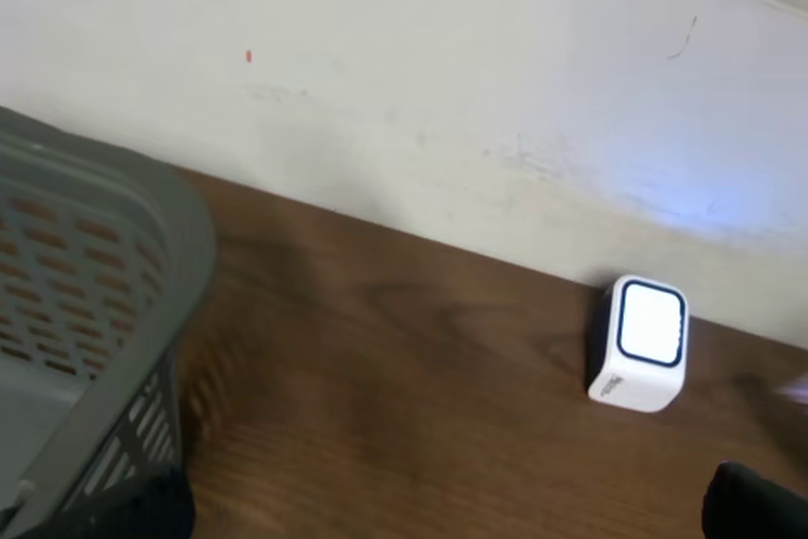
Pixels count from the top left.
From where this photo was taken, how far away is the grey plastic lattice basket @ x=62, y=242? Write numbers in words. Answer: Thirty-three centimetres
Which way to the grey plastic lattice basket @ x=62, y=242 from the tool tip, left or right? Answer: Left
